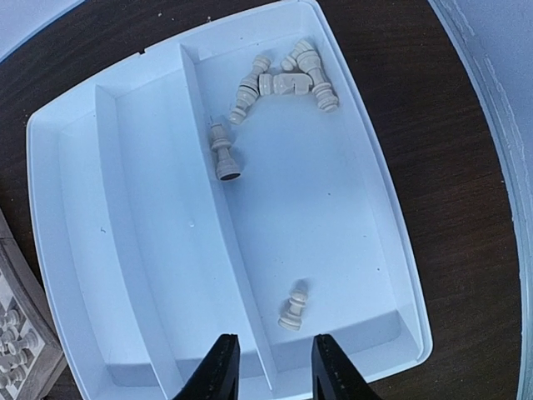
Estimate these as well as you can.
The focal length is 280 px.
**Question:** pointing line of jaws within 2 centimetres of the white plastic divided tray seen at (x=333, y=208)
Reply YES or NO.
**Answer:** NO

